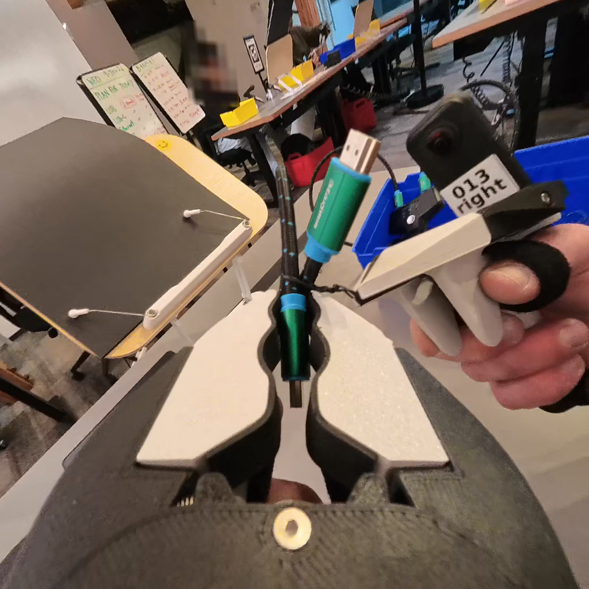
I need to know which of the blue plastic bin at (574, 176) and pixel (482, 238) is farther from the camera.
=> Comparing pixel (482, 238) and the blue plastic bin at (574, 176), the more distant object is the blue plastic bin at (574, 176).
Can you tell how far pixel (469, 166) is from the camera?
=> The camera sees pixel (469, 166) at a depth of 8.4 in.
Is the grey table at (558, 446) in excess of 5.6 in from the lens?
=> yep
I need the actual distance from pixel (180, 290) to pixel (330, 334), not the on-screen one.
=> The actual distance between pixel (180, 290) and pixel (330, 334) is close to 13.1 in.
Let me know the depth of pixel (254, 401).
=> The scene depth at pixel (254, 401) is 2.9 in.
